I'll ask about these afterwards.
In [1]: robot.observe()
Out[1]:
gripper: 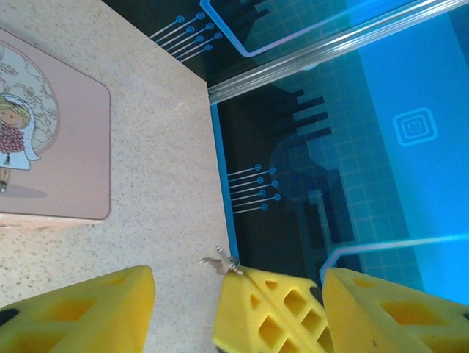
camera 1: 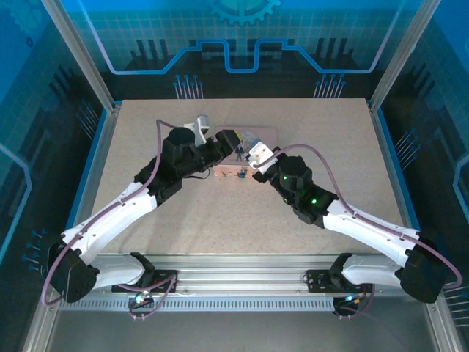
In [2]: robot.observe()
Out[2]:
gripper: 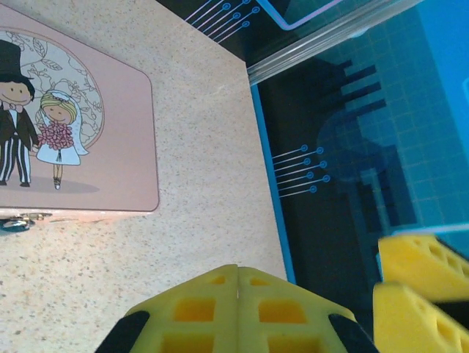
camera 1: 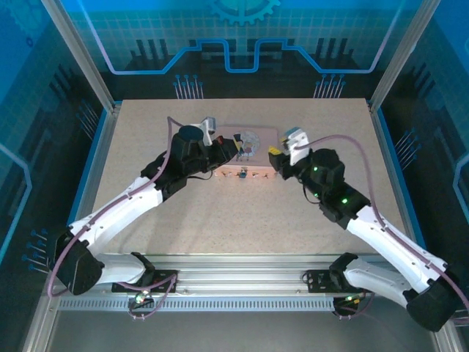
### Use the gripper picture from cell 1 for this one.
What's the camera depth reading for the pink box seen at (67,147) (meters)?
Around 0.297m

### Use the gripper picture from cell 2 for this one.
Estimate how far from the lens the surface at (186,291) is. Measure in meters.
Around 0.072m

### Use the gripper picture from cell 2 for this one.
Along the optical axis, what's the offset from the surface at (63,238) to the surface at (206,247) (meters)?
Around 0.179m

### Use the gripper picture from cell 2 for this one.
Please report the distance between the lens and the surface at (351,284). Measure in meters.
Around 0.658m

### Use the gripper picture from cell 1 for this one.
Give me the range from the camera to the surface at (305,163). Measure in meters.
Around 0.734m

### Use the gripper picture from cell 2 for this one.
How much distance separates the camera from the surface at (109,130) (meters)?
Around 0.292m

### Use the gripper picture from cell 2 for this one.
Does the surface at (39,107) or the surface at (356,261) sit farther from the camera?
The surface at (356,261)

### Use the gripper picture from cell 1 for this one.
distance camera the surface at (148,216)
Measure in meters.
Around 0.500m

